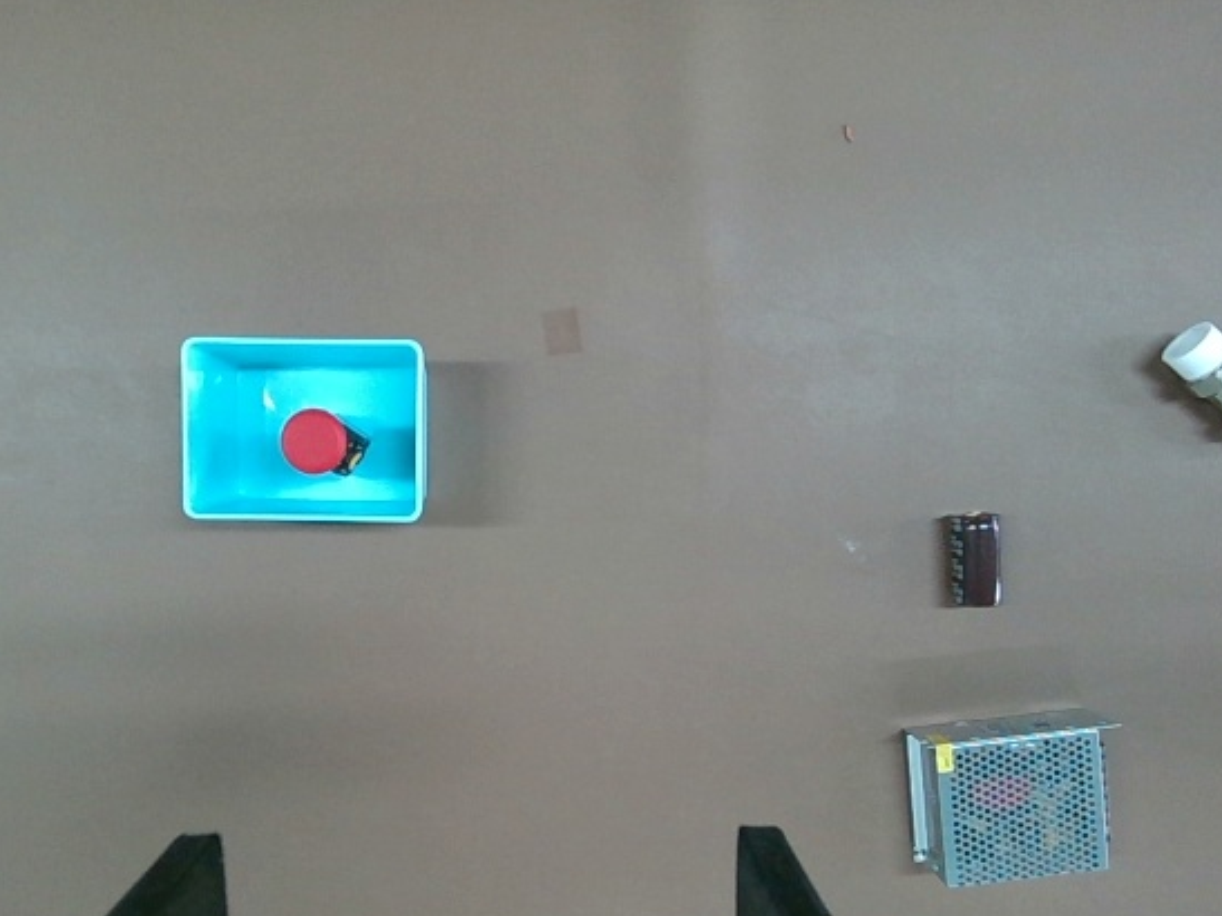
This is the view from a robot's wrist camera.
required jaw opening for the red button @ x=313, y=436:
3.8cm
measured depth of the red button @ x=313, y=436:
50.7cm
